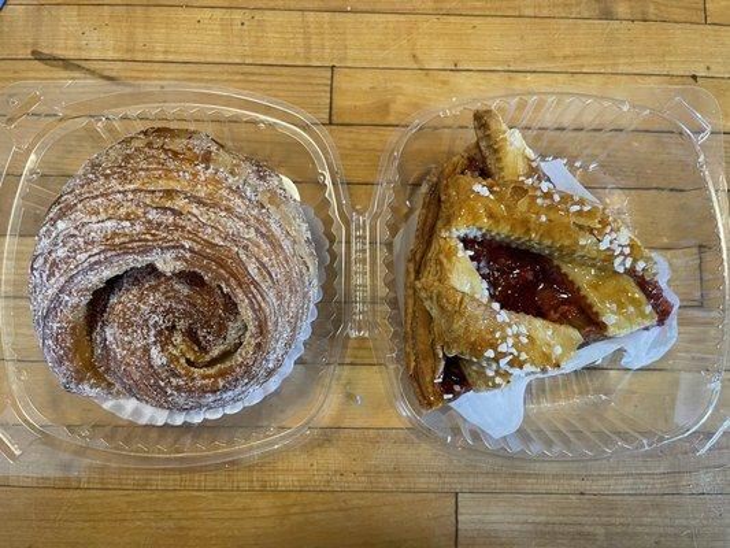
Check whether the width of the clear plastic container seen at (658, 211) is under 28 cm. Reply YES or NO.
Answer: YES
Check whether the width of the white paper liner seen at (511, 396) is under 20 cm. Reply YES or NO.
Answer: YES
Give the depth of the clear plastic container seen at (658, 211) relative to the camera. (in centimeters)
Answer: about 45.4 cm
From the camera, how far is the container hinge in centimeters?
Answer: about 43.5 cm
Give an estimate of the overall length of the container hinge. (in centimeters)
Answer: about 5.1 cm
